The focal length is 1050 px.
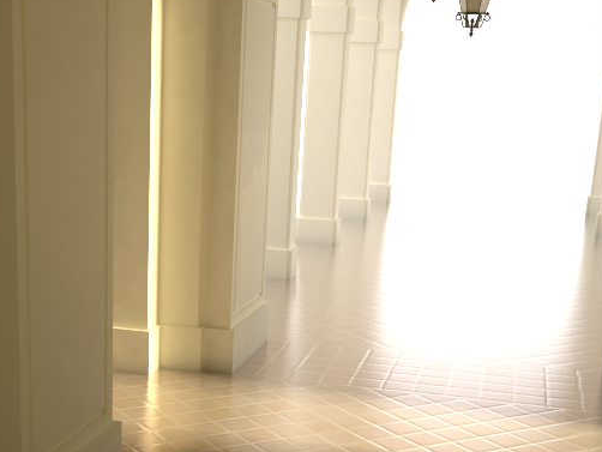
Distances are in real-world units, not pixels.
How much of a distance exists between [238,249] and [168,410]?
6.53 ft

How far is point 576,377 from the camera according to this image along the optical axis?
10656 millimetres

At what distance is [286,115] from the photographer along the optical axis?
1506cm

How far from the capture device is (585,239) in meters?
21.3

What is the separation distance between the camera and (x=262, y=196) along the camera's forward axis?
11.0 metres

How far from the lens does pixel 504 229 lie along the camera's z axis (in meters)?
22.2

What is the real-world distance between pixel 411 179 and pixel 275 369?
23879 millimetres

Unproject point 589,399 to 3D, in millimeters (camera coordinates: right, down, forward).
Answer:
(2670, 1616, 9854)

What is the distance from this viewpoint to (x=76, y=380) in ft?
21.0

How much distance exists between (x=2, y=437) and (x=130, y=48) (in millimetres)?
4727

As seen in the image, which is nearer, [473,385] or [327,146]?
[473,385]

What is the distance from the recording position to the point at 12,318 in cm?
560

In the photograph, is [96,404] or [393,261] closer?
[96,404]

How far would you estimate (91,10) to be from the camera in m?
6.39

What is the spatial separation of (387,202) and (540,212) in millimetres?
3602

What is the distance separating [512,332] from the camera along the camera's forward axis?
1255cm

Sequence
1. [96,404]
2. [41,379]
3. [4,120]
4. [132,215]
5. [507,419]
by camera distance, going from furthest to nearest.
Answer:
[132,215] → [507,419] → [96,404] → [41,379] → [4,120]

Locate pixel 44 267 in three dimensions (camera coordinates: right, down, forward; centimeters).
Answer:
(-145, 23, 589)

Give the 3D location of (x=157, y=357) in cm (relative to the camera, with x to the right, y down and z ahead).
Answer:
(-139, 127, 1008)

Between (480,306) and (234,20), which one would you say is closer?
(234,20)

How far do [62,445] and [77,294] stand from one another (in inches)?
36.9

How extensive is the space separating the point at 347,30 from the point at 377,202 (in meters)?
8.44

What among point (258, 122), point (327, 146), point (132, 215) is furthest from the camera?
point (327, 146)
